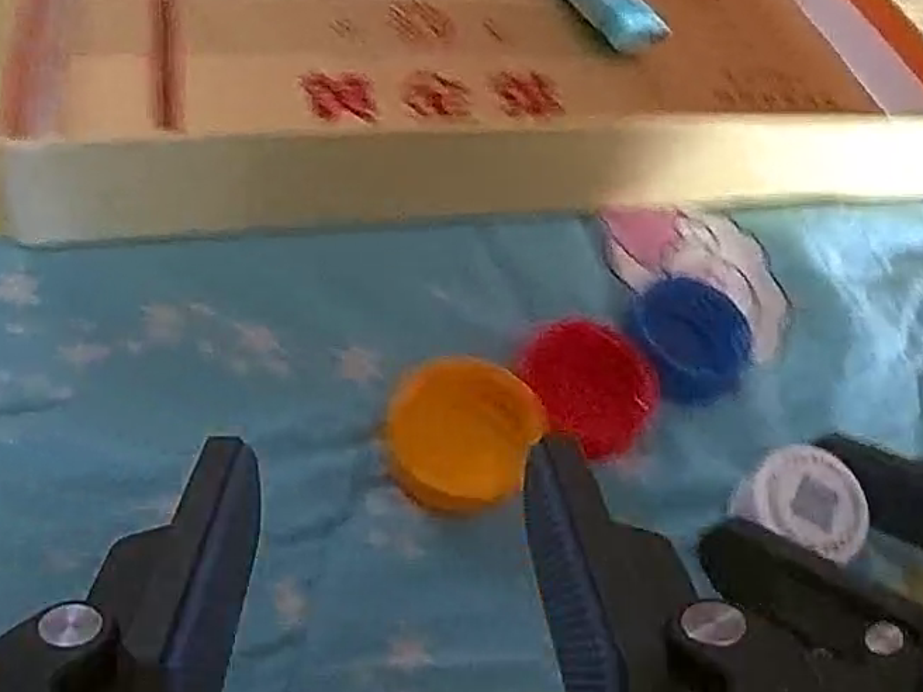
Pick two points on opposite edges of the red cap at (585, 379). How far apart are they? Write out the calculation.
Real size ≈ 3.1 cm
Edges: (533, 335), (642, 427)
Size in the image = √((642 − 533)² + (427 − 335)²) = 143 px
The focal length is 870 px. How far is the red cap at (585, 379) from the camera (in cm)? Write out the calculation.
Depth = focal length × real size / size in the image = 870 × 3.1 / 143 = 18.9 cm
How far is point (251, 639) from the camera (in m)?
0.140
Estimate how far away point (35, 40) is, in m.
0.209
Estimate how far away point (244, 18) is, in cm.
24.7
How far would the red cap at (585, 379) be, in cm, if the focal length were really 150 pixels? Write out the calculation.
Depth = focal length × real size / size in the image = 150 × 3.1 / 143 = 3.3 cm
